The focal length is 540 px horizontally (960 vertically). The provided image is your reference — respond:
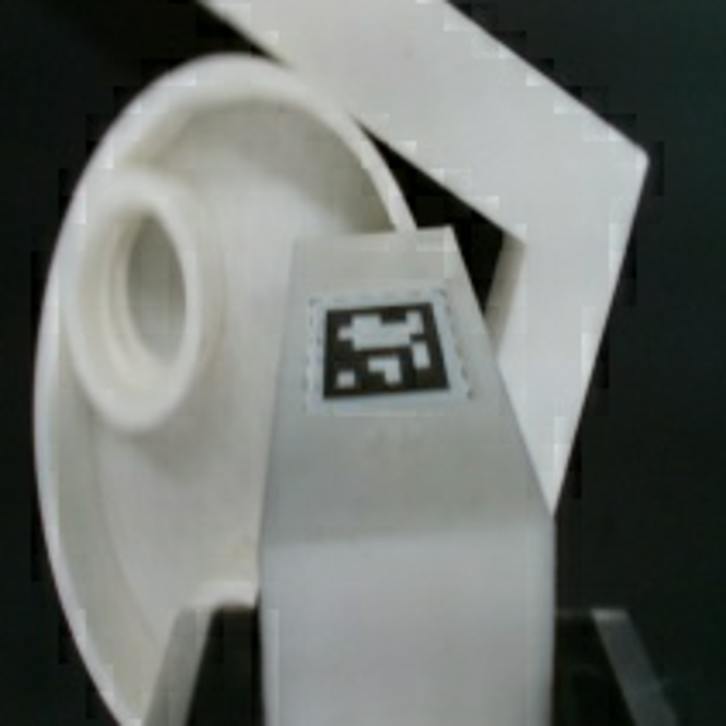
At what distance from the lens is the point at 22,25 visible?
153mm

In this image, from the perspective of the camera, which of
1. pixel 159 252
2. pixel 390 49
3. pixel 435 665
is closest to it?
pixel 435 665

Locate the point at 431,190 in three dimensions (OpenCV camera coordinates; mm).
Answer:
(19, -26, 148)

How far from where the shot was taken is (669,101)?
143 millimetres

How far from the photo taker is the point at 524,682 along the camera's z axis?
0.068 metres

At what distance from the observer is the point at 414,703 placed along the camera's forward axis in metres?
0.068

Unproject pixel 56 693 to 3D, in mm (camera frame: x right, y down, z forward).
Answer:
(-97, 59, 174)

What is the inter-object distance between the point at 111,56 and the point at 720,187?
0.166 m

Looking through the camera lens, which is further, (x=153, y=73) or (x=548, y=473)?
(x=153, y=73)

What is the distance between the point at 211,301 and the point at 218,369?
0.041ft

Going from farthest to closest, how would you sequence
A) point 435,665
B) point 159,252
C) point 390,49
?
point 159,252 → point 390,49 → point 435,665

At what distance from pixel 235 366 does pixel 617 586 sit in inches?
4.48

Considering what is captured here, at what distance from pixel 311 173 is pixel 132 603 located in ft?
0.264

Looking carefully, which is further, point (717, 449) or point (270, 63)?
point (717, 449)

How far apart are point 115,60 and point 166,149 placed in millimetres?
29

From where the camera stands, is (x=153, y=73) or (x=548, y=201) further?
(x=153, y=73)

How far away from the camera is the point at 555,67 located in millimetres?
144

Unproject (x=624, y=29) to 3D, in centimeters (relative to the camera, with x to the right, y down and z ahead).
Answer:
(6.8, -4.9, 14.2)

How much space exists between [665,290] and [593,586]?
0.167 ft

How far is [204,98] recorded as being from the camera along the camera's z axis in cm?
12.9

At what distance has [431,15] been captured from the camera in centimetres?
11.8

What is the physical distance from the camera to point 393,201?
0.120m

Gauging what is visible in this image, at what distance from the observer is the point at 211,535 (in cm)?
15.1
